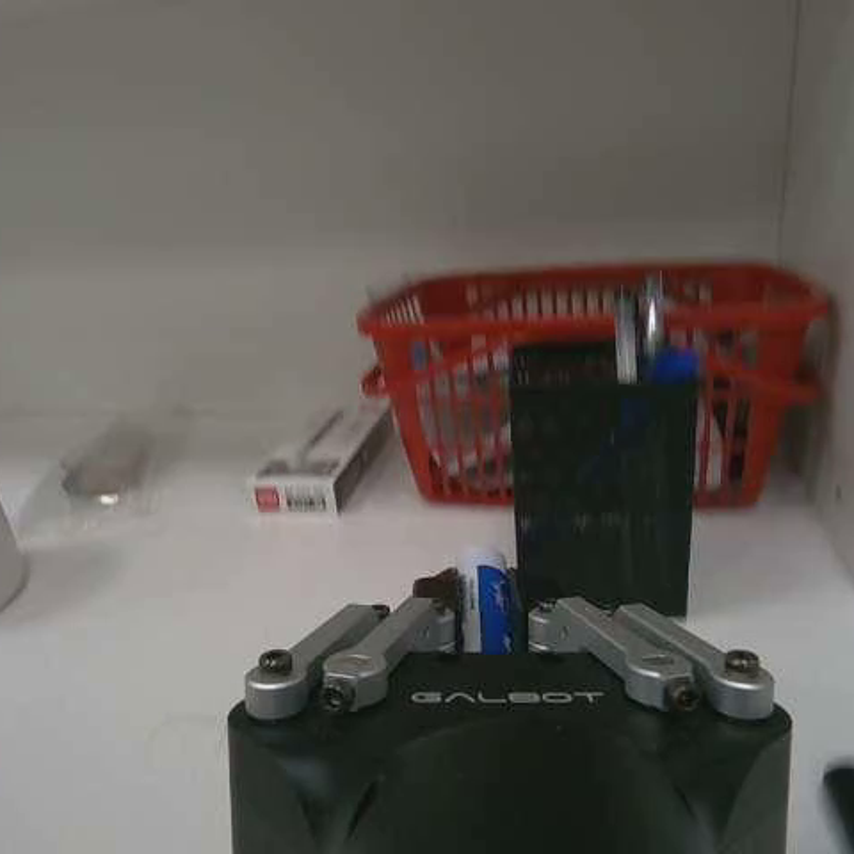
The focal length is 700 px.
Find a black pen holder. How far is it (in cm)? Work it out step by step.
Position in the image: (600, 477)
Edges: (515, 478), (692, 478)
Size in pixels = 692 − 515 = 177 px
Real size ≈ 7.0 cm
Depth = focal length × real size / size in pixels = 700 × 7.0 / 177 = 27.7 cm
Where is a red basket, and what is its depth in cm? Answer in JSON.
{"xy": [579, 328], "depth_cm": 33.1}
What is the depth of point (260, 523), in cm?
41.8
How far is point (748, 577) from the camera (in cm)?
32.4
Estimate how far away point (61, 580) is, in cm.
37.5
